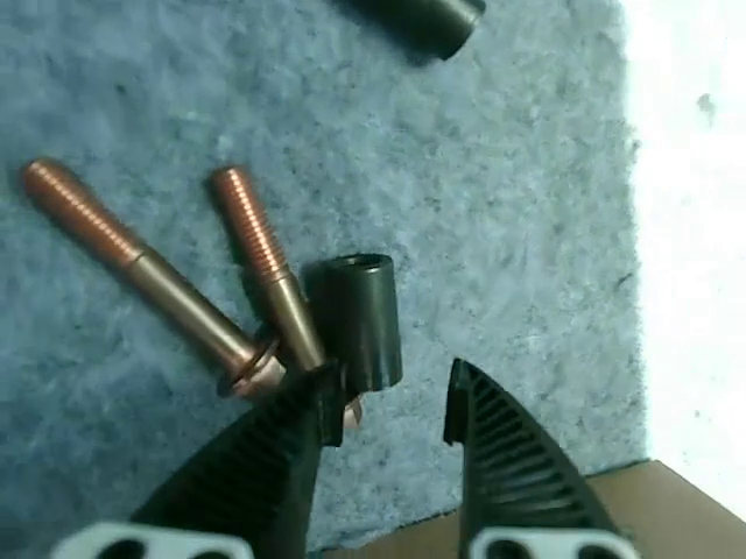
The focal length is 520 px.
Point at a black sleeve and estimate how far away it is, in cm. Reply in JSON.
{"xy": [360, 313], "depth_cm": 13.3}
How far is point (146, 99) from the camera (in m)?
0.123
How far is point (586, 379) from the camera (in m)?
0.178
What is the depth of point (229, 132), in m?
0.129
